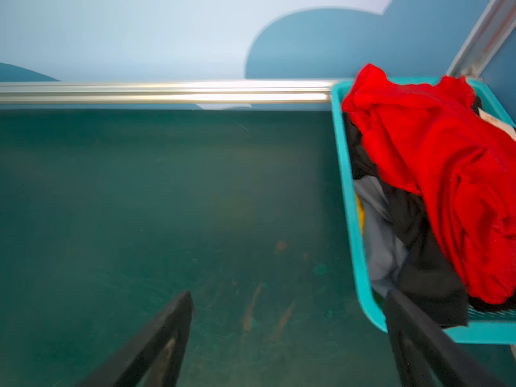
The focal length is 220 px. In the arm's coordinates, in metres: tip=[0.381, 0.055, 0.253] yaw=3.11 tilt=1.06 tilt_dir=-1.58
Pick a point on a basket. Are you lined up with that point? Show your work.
Basket: at (509, 331)
Where the gripper would land if lowered straight down: (289, 327)
Offset right in the image ≈ 0.205 m
Offset up in the image ≈ -0.008 m
Image right, in the arm's axes = (cos(yaw), sin(yaw)) = (cos(3.11), sin(3.11)) = (-1.000, 0.032)
Image up, in the arm's axes = (-sin(yaw), cos(yaw)) = (-0.032, -1.000)
Move = offset right × image right + offset up × image up = 0.205 × (-1.000, 0.032) + (-0.008) × (-0.032, -1.000) = (-0.205, 0.015) m
Target = tip + move = (0.381, 0.055) + (-0.205, 0.015) = (0.176, 0.070) m
Distance to move = √((-0.205)² + 0.015²) = 0.206 m
Lined up (within 0.02 m)? 0.206 ≥ 0.02, so no
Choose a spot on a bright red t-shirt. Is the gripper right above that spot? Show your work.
Bright red t-shirt: at (459, 174)
Where the gripper would land if lowered straight down: (289, 327)
Offset right in the image ≈ 0.190 m
Offset up in the image ≈ 0.127 m
Image right, in the arm's axes = (cos(yaw), sin(yaw)) = (cos(3.11), sin(3.11)) = (-1.000, 0.032)
Image up, in the arm's axes = (-sin(yaw), cos(yaw)) = (-0.032, -1.000)
Move = offset right × image right + offset up × image up = 0.190 × (-1.000, 0.032) + 0.127 × (-0.032, -1.000) = (-0.194, -0.121) m
Target = tip + move = (0.381, 0.055) + (-0.194, -0.121) = (0.187, -0.066) m
Distance to move = √((-0.194)² + (-0.121)²) = 0.229 m
Lined up (within 0.02 m)? 0.229 ≥ 0.02, so no
